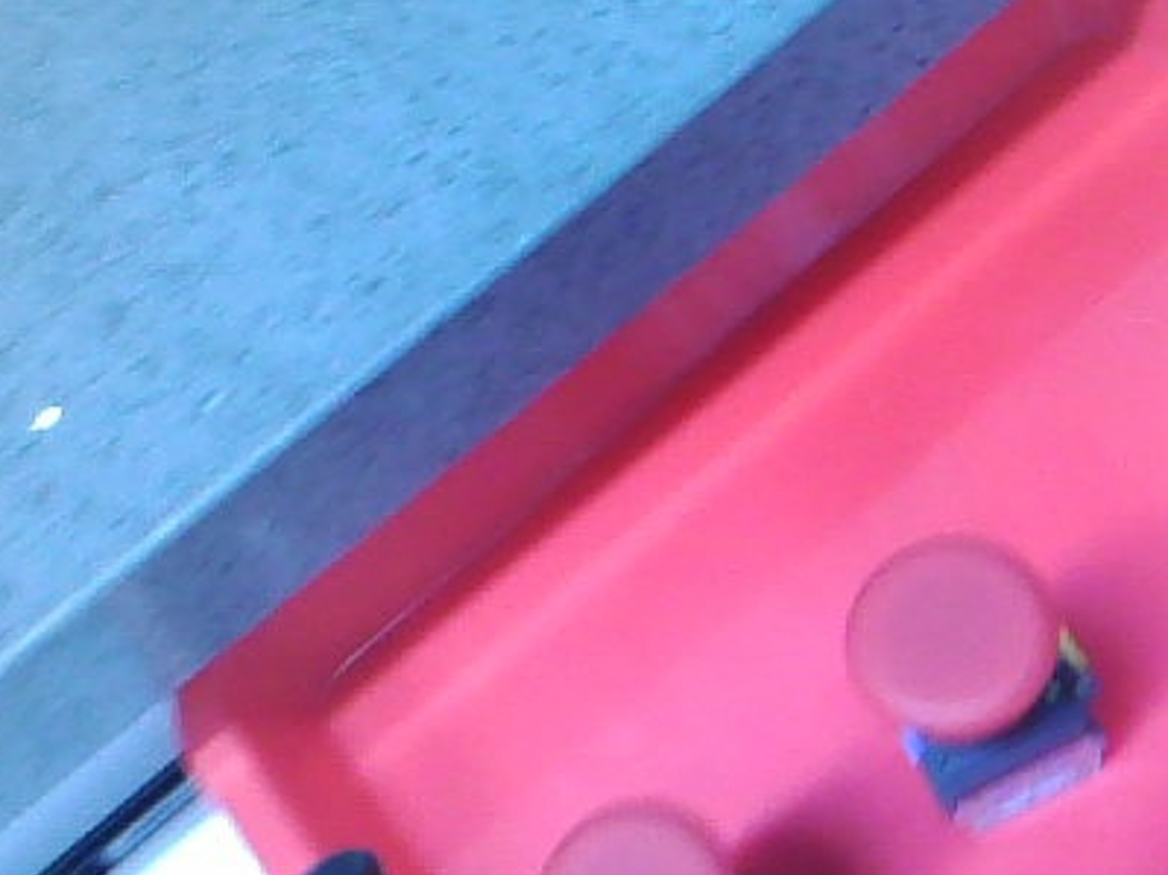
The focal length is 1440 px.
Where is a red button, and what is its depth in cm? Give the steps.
Pixel: (955, 627)
Edges: (871, 582), (1042, 695)
Size in pixels = sqrt((1042 - 871)**2 + (695 - 582)**2) = 205 px
True size ~ 3.7 cm
Distance = focal length * true size / size in pixels = 1440 * 3.7 / 205 = 26.0 cm
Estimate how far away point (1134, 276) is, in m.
0.36
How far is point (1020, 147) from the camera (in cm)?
38.3
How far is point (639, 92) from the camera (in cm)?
30.5
